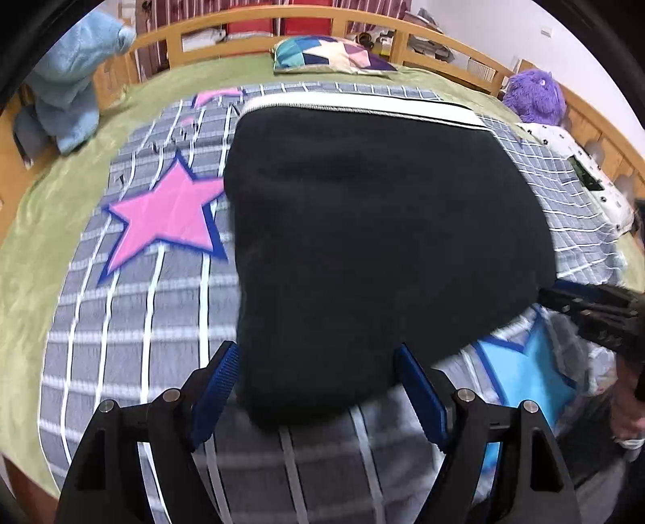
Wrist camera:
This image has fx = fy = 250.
closer: the spot at [167, 160] or the grey checked blanket at [133, 322]: the grey checked blanket at [133, 322]
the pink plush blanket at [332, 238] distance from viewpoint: pink plush blanket not found
the spot at [415, 419] or the spot at [139, 138] farther away: the spot at [139, 138]
